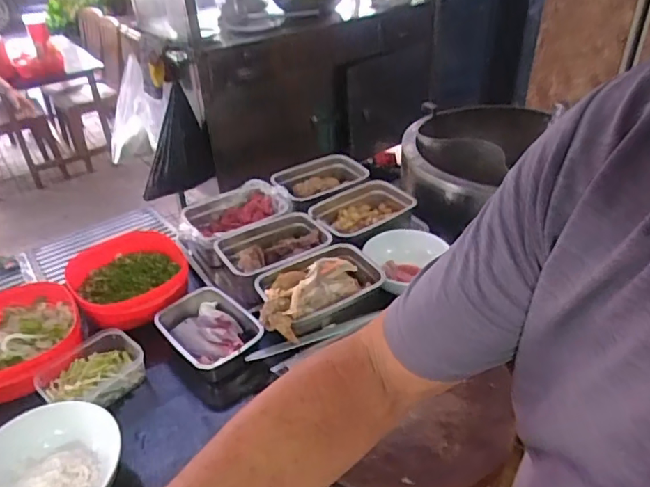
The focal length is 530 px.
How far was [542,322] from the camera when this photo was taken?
298 mm

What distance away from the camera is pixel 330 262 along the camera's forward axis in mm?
893

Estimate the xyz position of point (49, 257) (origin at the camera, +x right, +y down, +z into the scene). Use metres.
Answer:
(-1.214, 0.060, 2.335)

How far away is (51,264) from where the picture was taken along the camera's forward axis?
230.5 centimetres

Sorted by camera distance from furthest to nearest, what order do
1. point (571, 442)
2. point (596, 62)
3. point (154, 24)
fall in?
point (154, 24)
point (596, 62)
point (571, 442)

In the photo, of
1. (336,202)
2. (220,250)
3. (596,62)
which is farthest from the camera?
(596,62)

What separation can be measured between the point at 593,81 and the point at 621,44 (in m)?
0.113

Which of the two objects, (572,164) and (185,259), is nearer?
(572,164)

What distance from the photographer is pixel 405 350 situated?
0.366 meters

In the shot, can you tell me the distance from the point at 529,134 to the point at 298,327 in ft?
2.757

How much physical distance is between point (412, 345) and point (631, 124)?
186 millimetres

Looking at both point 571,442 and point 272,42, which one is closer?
point 571,442

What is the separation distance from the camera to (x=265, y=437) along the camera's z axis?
0.359 m

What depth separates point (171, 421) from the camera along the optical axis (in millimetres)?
828

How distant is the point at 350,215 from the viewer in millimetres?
1127

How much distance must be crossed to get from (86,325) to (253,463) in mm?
700

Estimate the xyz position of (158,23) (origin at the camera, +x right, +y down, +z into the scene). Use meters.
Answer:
(-0.566, -0.749, 1.809)

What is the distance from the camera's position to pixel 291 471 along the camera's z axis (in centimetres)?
36.6

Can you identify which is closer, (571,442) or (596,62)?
(571,442)

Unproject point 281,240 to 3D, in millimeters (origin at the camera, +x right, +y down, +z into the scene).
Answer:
(-86, -6, 1060)

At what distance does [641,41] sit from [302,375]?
1.310 meters

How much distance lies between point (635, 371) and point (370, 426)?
0.203m

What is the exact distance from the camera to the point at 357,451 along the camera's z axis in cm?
40.0
